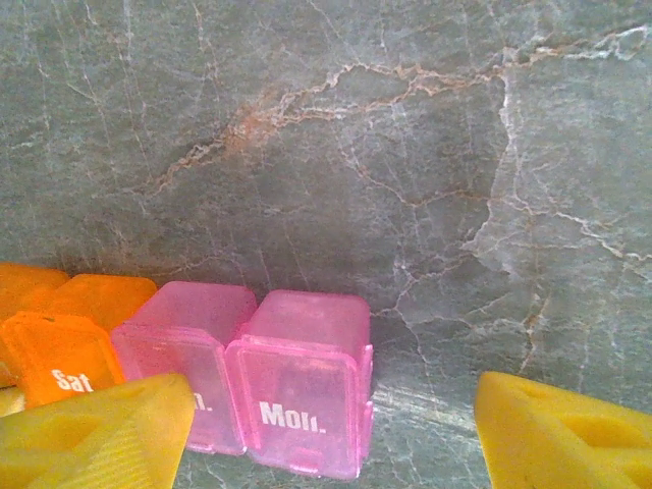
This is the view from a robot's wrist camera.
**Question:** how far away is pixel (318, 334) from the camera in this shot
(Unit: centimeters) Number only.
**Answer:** 8.3

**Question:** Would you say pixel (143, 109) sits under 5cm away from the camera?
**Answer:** no

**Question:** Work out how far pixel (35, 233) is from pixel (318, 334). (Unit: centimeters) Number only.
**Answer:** 10.2

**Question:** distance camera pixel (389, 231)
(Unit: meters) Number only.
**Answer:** 0.099

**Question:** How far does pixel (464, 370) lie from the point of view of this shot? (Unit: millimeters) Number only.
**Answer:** 101

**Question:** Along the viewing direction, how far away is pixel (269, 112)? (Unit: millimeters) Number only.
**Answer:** 100

